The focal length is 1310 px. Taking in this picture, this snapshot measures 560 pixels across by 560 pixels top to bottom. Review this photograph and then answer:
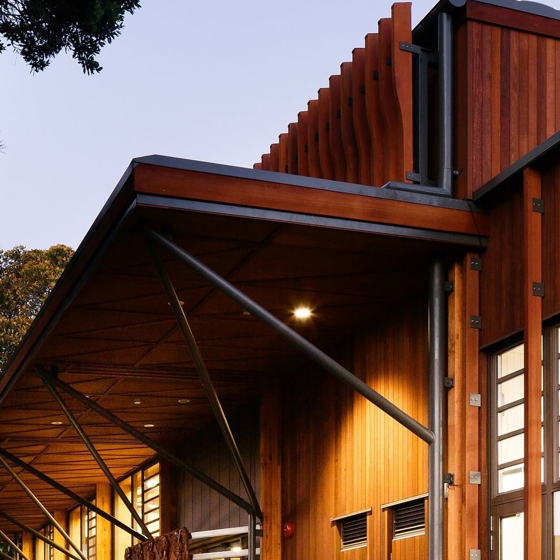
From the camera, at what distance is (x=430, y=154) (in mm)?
14820

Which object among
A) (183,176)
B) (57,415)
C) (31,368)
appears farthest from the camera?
(57,415)

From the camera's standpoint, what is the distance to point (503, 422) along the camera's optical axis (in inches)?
510

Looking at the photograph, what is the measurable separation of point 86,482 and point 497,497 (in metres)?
21.1

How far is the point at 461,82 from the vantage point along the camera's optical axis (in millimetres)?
14081

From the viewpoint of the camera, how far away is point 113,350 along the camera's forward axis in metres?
18.1

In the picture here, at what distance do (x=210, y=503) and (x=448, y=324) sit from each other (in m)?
10.5

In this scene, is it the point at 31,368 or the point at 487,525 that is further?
the point at 31,368

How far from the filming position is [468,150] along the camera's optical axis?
13744mm

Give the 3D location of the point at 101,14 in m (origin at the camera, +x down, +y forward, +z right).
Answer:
(-3.76, 18.65, -2.53)

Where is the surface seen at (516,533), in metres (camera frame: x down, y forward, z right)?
(2.42, 12.48, 2.27)

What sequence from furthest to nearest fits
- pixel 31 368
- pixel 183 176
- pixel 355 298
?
pixel 31 368 → pixel 355 298 → pixel 183 176

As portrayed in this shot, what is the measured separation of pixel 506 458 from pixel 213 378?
763cm

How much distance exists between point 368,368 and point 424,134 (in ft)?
10.4

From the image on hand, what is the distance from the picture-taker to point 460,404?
43.1ft

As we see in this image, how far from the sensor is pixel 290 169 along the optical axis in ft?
61.1

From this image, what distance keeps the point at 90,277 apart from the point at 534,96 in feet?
17.1

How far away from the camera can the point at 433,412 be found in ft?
43.5

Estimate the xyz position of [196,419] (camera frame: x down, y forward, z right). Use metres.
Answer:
(2.52, 23.64, -1.50)

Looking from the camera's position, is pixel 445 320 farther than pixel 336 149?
No

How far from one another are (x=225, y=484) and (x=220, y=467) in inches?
15.5

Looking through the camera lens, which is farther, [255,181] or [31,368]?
[31,368]

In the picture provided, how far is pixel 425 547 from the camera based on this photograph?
14.0 meters
